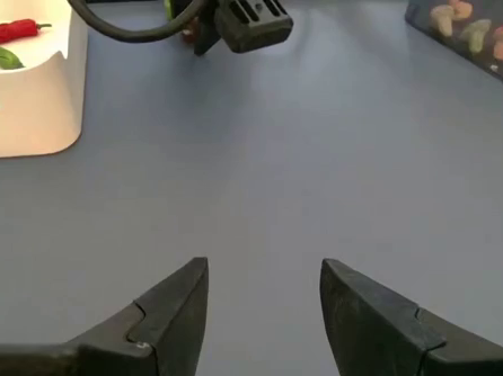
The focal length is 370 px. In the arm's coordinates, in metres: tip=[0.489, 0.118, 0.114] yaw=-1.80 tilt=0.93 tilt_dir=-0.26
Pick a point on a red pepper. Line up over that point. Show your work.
Red pepper: at (11, 32)
Spot straight below the gripper: (241, 355)
Offset right in the picture ~ -0.211 m
Offset up in the picture ~ 0.272 m
Picture right, in the arm's axes = (cos(yaw), sin(yaw)) = (cos(-1.80), sin(-1.80)) = (-0.227, -0.974)
Picture up, in the arm's axes = (-sin(yaw), cos(yaw)) = (0.974, -0.227)
Move = offset right * picture right + offset up * picture up = -0.211 * (-0.227, -0.974) + 0.272 * (0.974, -0.227) = (0.313, 0.144) m
Goal = tip + move = (0.489, 0.118) + (0.313, 0.144) = (0.802, 0.262) m
Distance to move = sqrt(0.313**2 + 0.144**2) = 0.345 m
Lined up already (within 0.02 m)? 0.345 >= 0.02, so no
